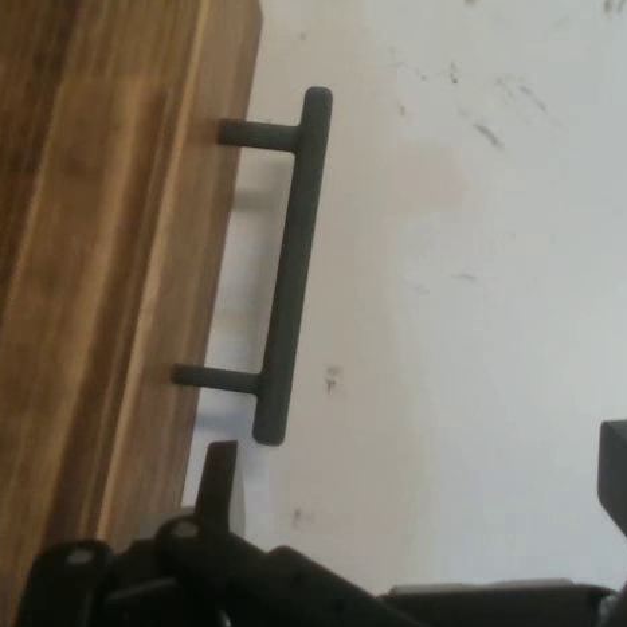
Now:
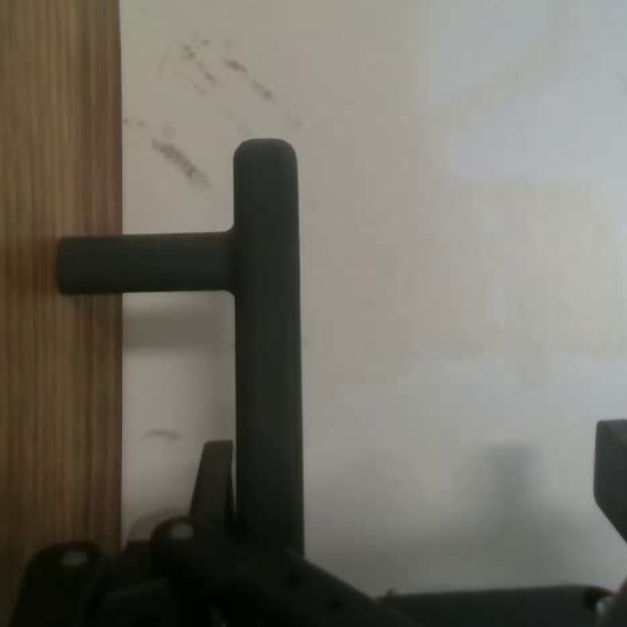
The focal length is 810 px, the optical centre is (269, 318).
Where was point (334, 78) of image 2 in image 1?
[582, 104]
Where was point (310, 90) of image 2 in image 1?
[568, 108]
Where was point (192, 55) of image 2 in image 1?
[501, 82]
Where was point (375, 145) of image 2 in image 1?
[602, 141]
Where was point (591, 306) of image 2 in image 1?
out of view
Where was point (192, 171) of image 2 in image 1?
[495, 142]
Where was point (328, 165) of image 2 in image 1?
[574, 148]
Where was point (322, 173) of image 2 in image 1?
[570, 152]
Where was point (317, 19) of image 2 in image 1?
[575, 72]
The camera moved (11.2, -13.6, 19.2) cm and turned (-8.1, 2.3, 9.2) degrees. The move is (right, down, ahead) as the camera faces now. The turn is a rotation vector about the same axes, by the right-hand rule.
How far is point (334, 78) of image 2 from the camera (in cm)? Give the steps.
Same point in image 1: (582, 104)
Lens distortion: small
Without the rotation = (582, 104) rotated by (8.1, -2.3, -9.2) degrees = (512, -67)
Disparity in x = 512 - 334 = 178 px
Pixels from centre = 512 - 269 = 243 px
Depth = (focal length * move right - pixels from centre * move ahead) / disparity = (810 * 11.2 - 243 * 19.2) / 178 = (9072 - 4665.6) / 178 = 4406.4 / 178 = 24.8 cm
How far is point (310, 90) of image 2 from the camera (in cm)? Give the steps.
Same point in image 1: (568, 108)
Lens distortion: small
Without the rotation = (568, 108) rotated by (8.1, -2.3, -9.2) degrees = (498, -61)
Disparity in x = 498 - 310 = 188 px
Pixels from centre = 498 - 269 = 229 px
Depth = (focal length * move right - pixels from centre * move ahead) / disparity = (810 * 11.2 - 229 * 19.2) / 188 = (9072 - 4396.8) / 188 = 4675.2 / 188 = 24.9 cm
